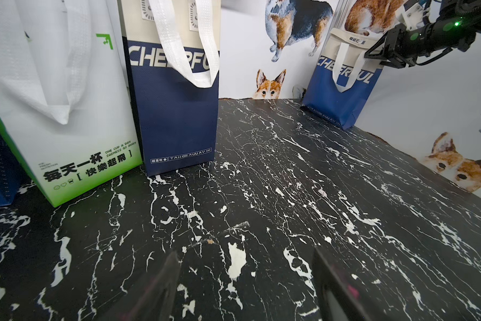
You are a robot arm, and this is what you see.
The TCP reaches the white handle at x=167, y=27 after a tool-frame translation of 4 inches left, 5 inches up and 7 inches forward.
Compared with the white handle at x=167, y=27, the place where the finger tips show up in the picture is lower.
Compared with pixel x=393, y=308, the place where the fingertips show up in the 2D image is higher.
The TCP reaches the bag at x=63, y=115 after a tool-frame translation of 8 inches left, 1 inch up and 5 inches forward.
